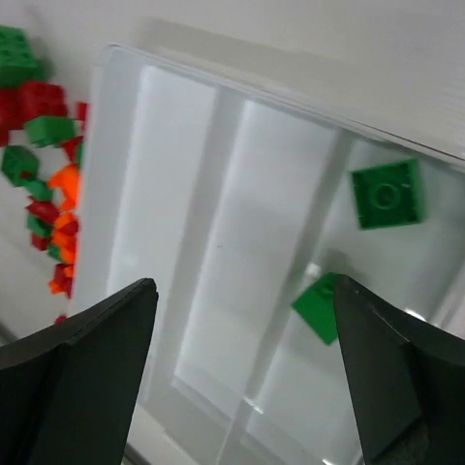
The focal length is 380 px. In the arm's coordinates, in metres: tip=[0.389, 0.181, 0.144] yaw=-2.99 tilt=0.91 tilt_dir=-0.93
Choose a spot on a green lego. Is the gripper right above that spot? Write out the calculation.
Green lego: at (387, 189)
Spot straight below the gripper: (336, 250)
Gap right in the image: about 0.036 m
Gap up in the image: about 0.037 m
Image right, in the arm's axes = (cos(yaw), sin(yaw)) = (cos(-2.99), sin(-2.99)) = (-0.989, -0.151)
Image up, in the arm's axes = (-sin(yaw), cos(yaw)) = (0.151, -0.989)
Move = gap right * image right + gap up * image up = 0.036 * (-0.989, -0.151) + 0.037 * (0.151, -0.989) = (-0.030, -0.042) m
Target = tip + move = (0.389, 0.181) + (-0.030, -0.042) = (0.359, 0.139) m
Distance to move = sqrt((-0.030)^2 + (-0.042)^2) = 0.052 m
Lined up (within 0.02 m)? 0.052 >= 0.02, so no
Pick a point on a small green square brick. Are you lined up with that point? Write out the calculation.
Small green square brick: at (46, 131)
Spot straight below the gripper: (336, 250)
Gap right in the image: about -0.258 m
Gap up in the image: about 0.094 m
Image right, in the arm's axes = (cos(yaw), sin(yaw)) = (cos(-2.99), sin(-2.99)) = (-0.989, -0.151)
Image up, in the arm's axes = (-sin(yaw), cos(yaw)) = (0.151, -0.989)
Move = gap right * image right + gap up * image up = -0.258 * (-0.989, -0.151) + 0.094 * (0.151, -0.989) = (0.269, -0.054) m
Target = tip + move = (0.389, 0.181) + (0.269, -0.054) = (0.658, 0.127) m
Distance to move = sqrt(0.269^2 + (-0.054)^2) = 0.274 m
Lined up (within 0.02 m)? 0.274 >= 0.02, so no
